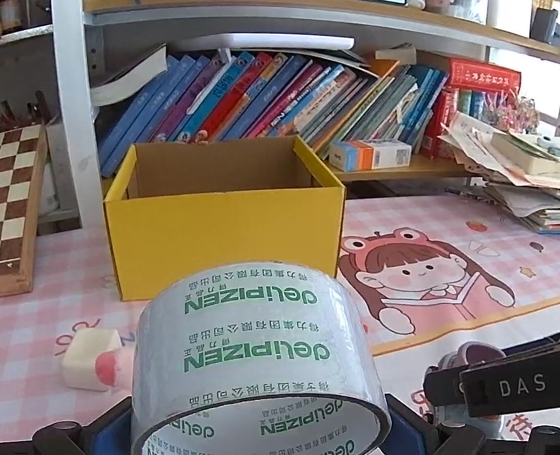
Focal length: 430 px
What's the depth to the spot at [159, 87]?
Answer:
about 645 mm
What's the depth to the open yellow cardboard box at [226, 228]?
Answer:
about 429 mm
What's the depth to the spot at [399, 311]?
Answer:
about 449 mm
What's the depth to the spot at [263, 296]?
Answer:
about 113 mm
